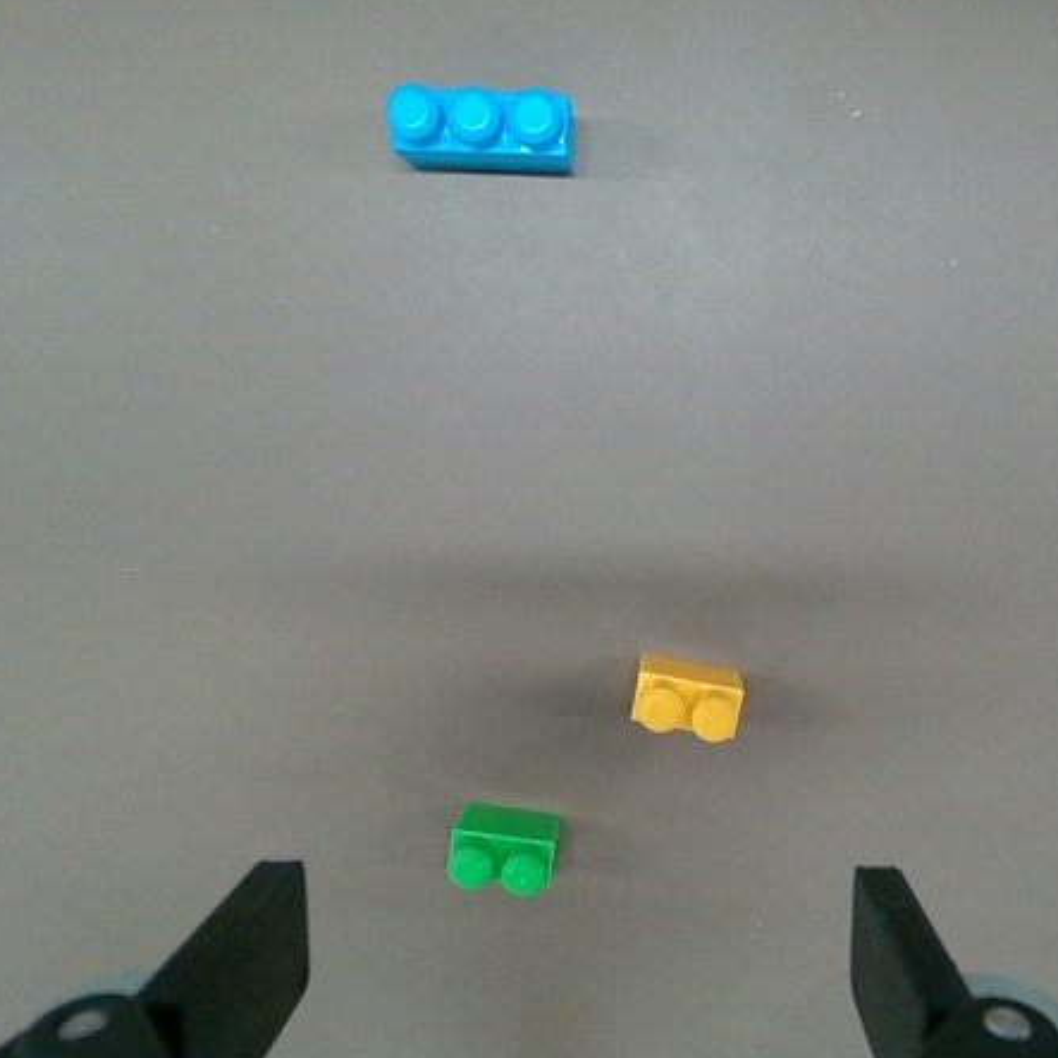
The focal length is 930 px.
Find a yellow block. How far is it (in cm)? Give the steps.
Location: (679, 693)
Endpoints: (635, 689), (738, 708)
Span in pixels = √((738 − 635)² + (708 − 689)²) = 105 px
Physical span ≈ 6.1 cm
Depth = focal length × physical span ÷ span in pixels = 930 × 6.1 ÷ 105 = 54.0 cm
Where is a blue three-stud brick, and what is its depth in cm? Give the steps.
Location: (474, 130)
Endpoints: (389, 125), (570, 133)
Span in pixels = √((570 − 389)² + (133 − 125)²) = 181 px
Physical span ≈ 9.4 cm
Depth = focal length × physical span ÷ span in pixels = 930 × 9.4 ÷ 181 = 48.3 cm
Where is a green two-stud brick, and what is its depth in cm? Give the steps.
Location: (505, 846)
Endpoints: (453, 844), (553, 856)
Span in pixels = √((553 − 453)² + (856 − 844)²) = 101 px
Physical span ≈ 6.0 cm
Depth = focal length × physical span ÷ span in pixels = 930 × 6.0 ÷ 101 = 55.2 cm
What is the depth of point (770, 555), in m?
0.565
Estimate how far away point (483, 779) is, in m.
0.591
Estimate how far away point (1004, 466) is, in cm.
55.5
